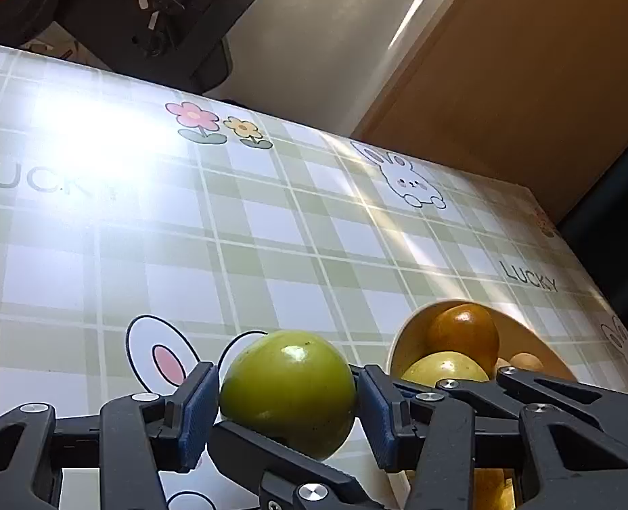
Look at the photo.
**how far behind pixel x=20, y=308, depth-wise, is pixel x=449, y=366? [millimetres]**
41

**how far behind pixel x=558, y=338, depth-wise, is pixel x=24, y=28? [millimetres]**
461

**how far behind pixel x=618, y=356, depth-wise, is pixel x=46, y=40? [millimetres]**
544

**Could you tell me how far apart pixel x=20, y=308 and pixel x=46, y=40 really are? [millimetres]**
1079

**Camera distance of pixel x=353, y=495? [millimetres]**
94

